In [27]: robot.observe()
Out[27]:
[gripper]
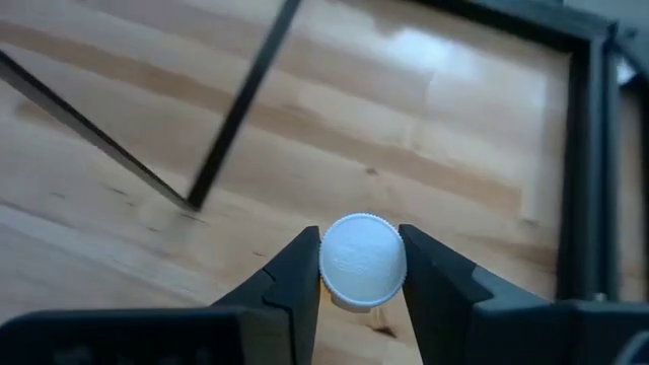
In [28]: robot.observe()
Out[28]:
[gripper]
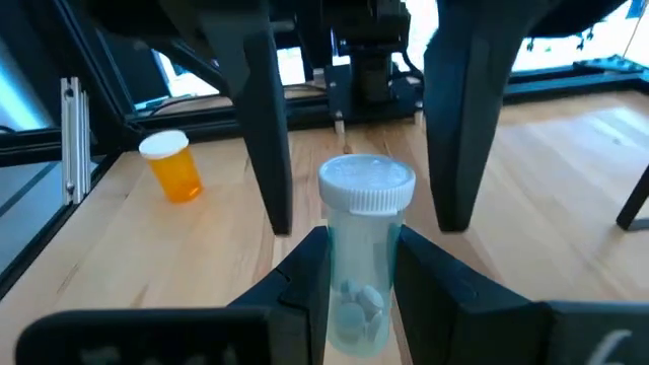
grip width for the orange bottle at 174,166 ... 3.9cm
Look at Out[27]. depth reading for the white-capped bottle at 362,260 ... 9.6cm
